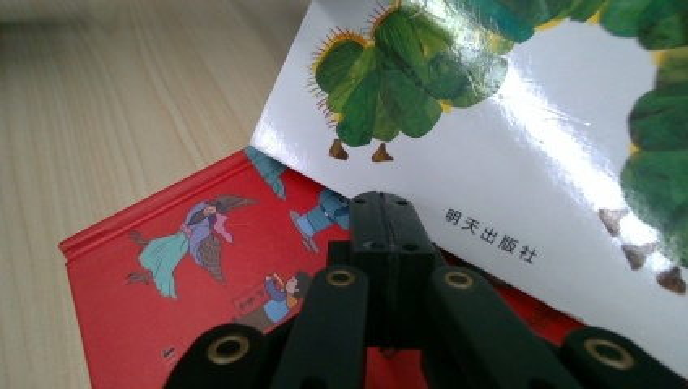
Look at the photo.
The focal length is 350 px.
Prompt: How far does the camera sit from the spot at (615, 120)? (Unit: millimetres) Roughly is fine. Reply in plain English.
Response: That's 87 millimeters.

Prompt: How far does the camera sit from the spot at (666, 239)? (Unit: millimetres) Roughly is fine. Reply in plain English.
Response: That's 83 millimeters.

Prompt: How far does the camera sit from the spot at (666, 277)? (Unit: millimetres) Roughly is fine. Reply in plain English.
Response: That's 83 millimeters.

